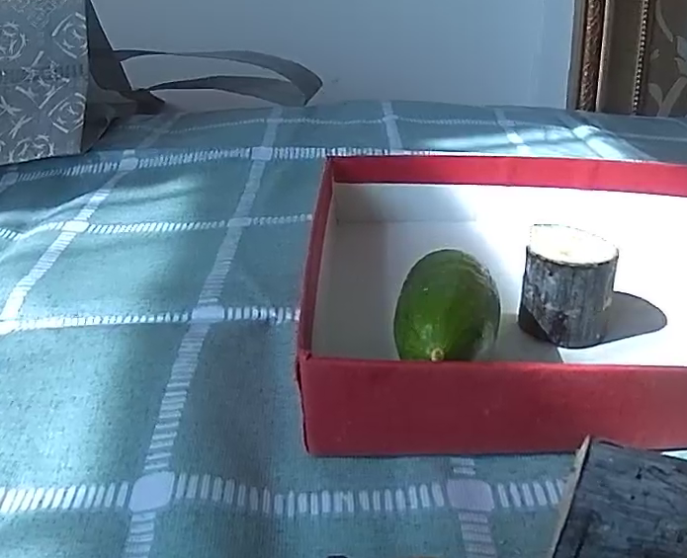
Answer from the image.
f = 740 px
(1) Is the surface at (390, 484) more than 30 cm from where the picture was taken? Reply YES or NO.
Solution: NO
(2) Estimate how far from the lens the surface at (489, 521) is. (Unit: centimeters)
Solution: 18.4 cm
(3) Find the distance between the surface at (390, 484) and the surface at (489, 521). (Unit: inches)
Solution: 1.2 in
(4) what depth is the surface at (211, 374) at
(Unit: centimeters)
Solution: 24.6 cm
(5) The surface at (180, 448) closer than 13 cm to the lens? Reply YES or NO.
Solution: NO
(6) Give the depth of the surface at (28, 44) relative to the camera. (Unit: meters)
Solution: 0.463 m
